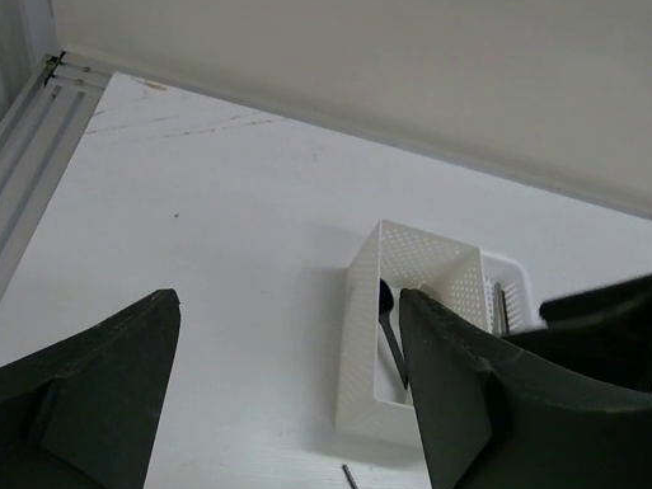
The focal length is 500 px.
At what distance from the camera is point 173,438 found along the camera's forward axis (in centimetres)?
43.1

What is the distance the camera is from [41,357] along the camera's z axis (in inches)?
3.53

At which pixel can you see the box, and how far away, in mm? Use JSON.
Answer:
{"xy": [367, 360], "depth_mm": 446}

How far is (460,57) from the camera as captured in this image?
0.67 m

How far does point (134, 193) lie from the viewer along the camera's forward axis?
56.3cm

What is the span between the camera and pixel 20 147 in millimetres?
567

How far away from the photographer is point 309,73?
2.274 feet

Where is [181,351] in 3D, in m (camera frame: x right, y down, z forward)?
(-0.141, 0.104, 0.477)

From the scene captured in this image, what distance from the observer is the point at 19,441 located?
0.217 ft

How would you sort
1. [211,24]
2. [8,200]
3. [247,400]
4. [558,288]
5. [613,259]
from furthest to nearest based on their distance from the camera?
[613,259]
[558,288]
[211,24]
[8,200]
[247,400]

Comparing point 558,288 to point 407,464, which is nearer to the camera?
point 407,464

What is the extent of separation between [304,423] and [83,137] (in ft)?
1.38

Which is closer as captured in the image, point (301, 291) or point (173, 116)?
point (301, 291)

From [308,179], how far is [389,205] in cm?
11.7

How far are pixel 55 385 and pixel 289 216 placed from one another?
21.37 inches

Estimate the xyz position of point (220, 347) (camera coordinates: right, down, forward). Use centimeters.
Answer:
(-10.6, 10.3, 49.3)

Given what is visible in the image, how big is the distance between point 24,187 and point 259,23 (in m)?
0.35

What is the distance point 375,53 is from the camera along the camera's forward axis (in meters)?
0.67
